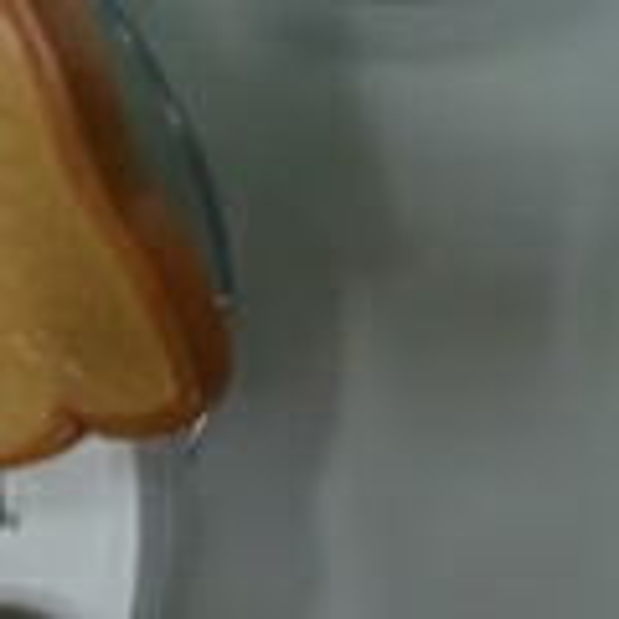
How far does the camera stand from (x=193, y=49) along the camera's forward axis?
218mm

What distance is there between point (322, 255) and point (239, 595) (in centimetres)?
12.6

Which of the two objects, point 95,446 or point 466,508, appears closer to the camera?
point 95,446

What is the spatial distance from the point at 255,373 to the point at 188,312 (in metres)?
0.126

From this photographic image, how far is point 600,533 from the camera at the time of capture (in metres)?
0.241

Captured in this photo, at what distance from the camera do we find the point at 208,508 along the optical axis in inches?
10.48

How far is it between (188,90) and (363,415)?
0.110 meters

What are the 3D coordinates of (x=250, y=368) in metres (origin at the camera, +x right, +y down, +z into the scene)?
(-0.027, 0.011, 0.248)

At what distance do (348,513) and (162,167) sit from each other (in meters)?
0.124

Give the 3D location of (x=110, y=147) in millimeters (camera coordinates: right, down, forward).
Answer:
(-33, -28, 117)

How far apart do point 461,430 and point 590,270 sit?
6.1 cm

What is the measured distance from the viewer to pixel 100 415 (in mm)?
133

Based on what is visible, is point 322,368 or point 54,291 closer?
point 54,291

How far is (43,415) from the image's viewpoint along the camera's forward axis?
13.6cm

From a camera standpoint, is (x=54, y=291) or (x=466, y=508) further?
(x=466, y=508)

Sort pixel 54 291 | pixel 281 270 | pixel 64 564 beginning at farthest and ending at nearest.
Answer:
1. pixel 281 270
2. pixel 64 564
3. pixel 54 291

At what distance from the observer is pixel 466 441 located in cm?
24.1

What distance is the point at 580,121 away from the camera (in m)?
0.210

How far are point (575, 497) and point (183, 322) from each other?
16.1 centimetres

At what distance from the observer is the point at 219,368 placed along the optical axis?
129mm

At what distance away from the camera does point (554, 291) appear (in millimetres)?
223

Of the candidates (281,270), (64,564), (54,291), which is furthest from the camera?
(281,270)

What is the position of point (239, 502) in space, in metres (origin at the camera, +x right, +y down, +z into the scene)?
(-0.032, 0.057, 0.264)
